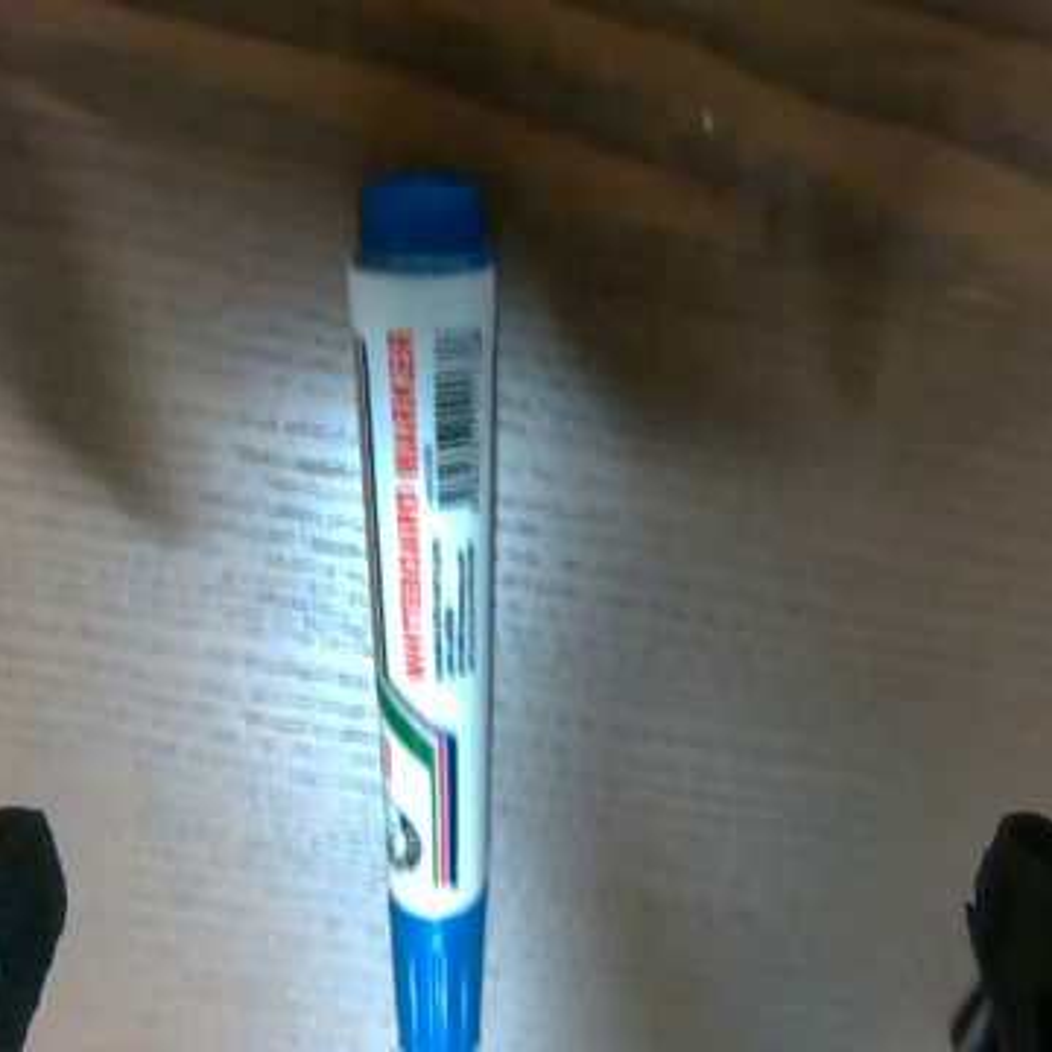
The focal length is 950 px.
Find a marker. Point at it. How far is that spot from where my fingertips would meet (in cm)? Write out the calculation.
Where the fingertips would meet: pixel (500, 864), depth ≈ 9.5 cm
Marker: pixel (422, 276), depth ≈ 9.8 cm
Ahead = object depth - fingertip depth = 9.8 - 9.5 = 0.3 cm
Right of the fingertips ≈ -0.8 cm
Down from the fingertips ≈ -6.0 cm
Total distance = sqrt(ahead^2 + right^2 + down^2) = sqrt(0.3^2 + (-0.8)^2 + (-6.0)^2) = 6.1 cm
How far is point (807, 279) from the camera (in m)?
0.12
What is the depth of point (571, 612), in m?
0.14
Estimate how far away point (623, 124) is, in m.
0.11
